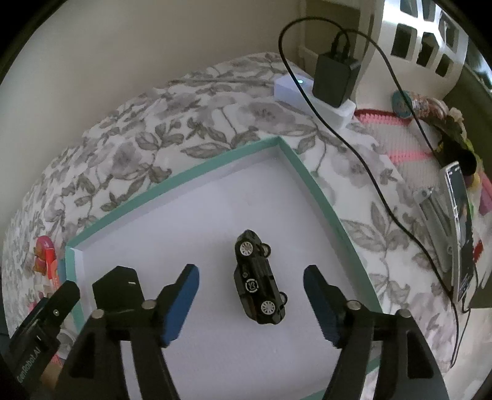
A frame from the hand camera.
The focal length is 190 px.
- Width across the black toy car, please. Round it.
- ~3 cm.
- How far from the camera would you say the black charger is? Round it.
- ~16 cm.
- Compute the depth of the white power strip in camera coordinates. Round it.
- ~20 cm.
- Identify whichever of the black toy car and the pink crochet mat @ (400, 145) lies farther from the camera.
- The pink crochet mat.
